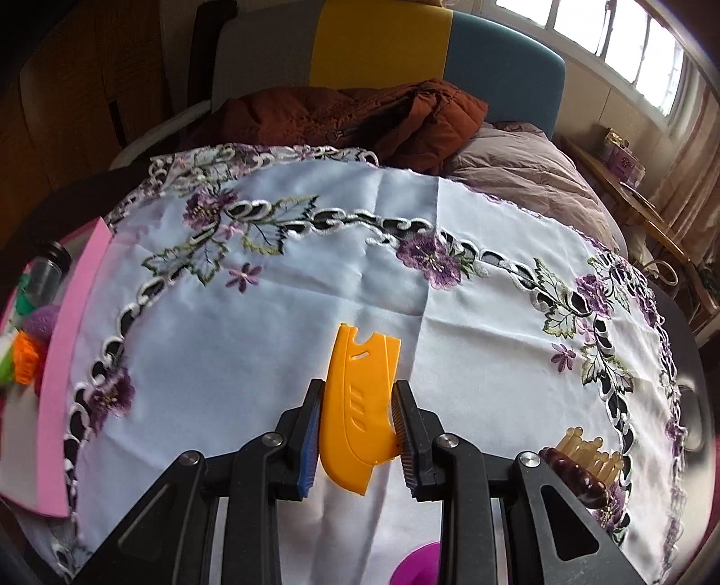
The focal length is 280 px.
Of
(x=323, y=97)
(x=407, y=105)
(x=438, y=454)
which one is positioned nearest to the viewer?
(x=438, y=454)

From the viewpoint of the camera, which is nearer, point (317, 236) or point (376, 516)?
point (376, 516)

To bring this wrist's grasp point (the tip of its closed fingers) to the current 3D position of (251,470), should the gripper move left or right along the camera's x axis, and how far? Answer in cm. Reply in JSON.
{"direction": "left", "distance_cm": 3.0}

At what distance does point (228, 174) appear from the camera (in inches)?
11.19

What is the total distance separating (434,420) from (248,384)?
11.3 centimetres

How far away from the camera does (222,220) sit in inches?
9.16

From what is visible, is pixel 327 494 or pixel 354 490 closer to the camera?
pixel 354 490

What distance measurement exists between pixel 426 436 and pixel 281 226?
212mm

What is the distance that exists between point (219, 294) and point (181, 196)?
17.4 centimetres

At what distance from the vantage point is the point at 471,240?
24.8cm

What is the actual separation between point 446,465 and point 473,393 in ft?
0.35

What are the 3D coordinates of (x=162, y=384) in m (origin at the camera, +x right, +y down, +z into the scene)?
(-0.127, 0.045, 0.143)

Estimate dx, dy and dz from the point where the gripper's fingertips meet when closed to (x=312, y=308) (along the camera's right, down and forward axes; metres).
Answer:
(-0.032, -0.041, 0.060)

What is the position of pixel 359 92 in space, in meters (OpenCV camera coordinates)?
(0.004, -0.560, 0.532)

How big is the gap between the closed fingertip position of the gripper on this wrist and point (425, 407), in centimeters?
5.3

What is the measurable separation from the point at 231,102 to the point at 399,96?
0.45 metres

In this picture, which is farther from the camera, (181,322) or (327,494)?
(181,322)

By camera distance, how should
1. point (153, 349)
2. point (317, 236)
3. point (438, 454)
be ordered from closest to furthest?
point (438, 454), point (153, 349), point (317, 236)

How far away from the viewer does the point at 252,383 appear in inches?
6.10

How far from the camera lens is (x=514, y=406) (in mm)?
162

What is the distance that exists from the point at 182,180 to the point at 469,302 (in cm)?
36.0

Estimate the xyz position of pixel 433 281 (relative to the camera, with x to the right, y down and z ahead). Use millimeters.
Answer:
(59, -26, 212)

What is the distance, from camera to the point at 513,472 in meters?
0.06

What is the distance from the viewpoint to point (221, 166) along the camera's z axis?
11.17 inches

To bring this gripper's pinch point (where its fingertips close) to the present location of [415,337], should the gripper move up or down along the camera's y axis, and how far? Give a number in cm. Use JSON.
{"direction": "up", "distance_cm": 2.1}

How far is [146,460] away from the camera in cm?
11.4

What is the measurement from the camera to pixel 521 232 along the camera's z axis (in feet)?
0.89
